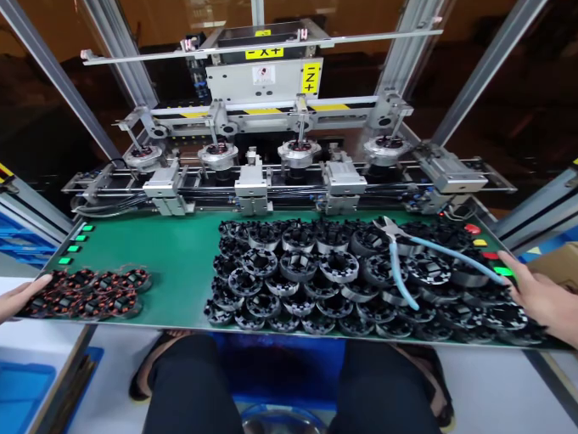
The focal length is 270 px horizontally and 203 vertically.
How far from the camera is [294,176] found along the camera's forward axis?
0.660 meters

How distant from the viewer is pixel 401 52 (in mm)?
969

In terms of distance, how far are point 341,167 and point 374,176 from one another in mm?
156

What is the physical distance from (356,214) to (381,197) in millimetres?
85

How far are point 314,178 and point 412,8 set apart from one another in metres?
0.837

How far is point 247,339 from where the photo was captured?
1149mm

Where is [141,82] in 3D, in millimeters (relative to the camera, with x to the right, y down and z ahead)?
(-617, -754, 950)

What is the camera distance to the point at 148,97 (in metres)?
1.027

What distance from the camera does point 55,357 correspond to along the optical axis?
1.602 ft

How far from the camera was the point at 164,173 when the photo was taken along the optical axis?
1.665ft

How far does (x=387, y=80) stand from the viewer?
1073 mm

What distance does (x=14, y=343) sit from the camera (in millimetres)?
494

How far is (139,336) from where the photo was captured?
1.028 meters

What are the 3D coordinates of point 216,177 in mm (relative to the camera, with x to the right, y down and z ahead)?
(-181, -131, 643)

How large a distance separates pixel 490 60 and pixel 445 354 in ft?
3.746

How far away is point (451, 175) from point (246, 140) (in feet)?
1.693

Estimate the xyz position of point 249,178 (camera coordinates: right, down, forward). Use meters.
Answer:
(-0.075, -0.098, 0.502)

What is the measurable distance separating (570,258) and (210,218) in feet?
2.129
